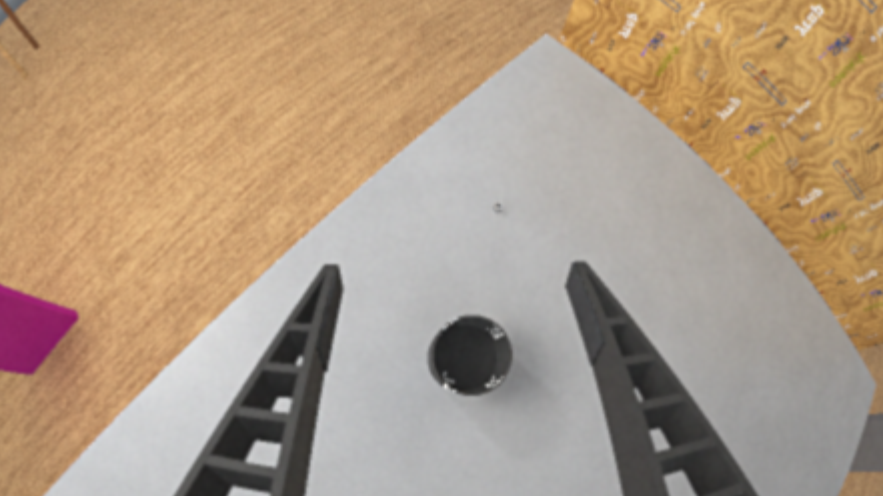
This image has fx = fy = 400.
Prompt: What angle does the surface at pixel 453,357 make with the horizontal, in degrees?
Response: 0

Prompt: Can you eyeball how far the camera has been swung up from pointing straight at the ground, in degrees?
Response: 18

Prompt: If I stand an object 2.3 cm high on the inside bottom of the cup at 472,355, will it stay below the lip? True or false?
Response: True

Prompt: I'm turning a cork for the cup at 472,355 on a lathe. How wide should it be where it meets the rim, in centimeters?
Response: 6.3

